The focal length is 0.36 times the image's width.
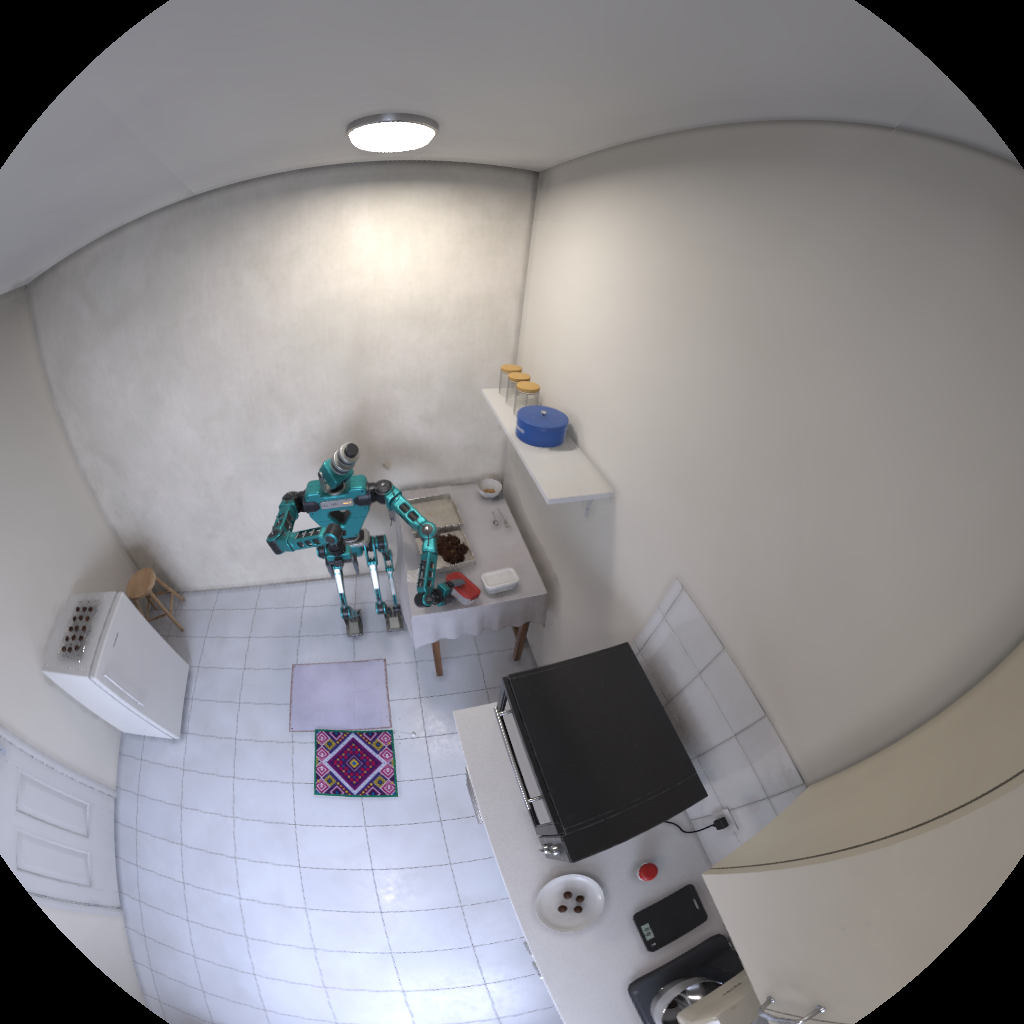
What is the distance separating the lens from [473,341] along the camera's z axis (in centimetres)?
179.0

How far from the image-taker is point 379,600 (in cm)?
191.2

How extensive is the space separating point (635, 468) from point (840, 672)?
789 millimetres

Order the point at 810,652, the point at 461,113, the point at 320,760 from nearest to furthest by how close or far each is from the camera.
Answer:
1. the point at 810,652
2. the point at 461,113
3. the point at 320,760

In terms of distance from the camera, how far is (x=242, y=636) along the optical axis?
2.016m

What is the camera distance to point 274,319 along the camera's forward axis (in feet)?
4.489

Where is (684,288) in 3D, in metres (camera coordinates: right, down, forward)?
(0.423, -0.548, 0.728)

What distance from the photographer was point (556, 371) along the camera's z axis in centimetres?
149.0

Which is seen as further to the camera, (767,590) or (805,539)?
(767,590)

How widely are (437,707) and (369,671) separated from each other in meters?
0.483

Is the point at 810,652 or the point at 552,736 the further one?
the point at 552,736

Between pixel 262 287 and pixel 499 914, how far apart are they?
10.495 ft

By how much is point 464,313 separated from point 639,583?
1493 millimetres

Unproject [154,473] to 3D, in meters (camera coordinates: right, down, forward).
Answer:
(-2.225, -0.240, 1.540)

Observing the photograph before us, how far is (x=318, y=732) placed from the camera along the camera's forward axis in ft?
5.437

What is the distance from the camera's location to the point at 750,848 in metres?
0.351

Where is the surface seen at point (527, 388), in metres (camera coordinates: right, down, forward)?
(0.063, -0.501, 1.450)

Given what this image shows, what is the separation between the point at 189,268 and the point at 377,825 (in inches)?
114.22

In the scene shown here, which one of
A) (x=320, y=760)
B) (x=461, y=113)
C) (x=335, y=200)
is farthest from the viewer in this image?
(x=320, y=760)

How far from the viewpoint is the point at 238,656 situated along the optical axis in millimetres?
1896

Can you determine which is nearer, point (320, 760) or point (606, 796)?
point (606, 796)

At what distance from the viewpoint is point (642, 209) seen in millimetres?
767

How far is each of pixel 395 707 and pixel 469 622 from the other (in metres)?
0.807
